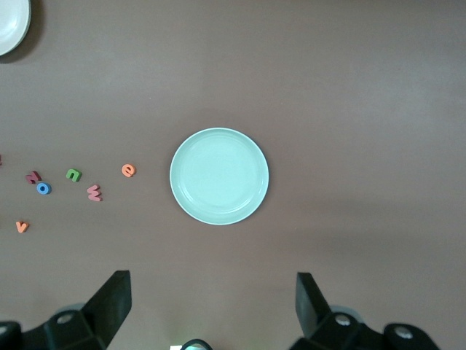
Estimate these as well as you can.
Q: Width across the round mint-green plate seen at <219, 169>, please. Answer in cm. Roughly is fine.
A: Approximately 20cm.
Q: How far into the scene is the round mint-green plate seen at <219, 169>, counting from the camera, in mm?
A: 582mm from the camera.
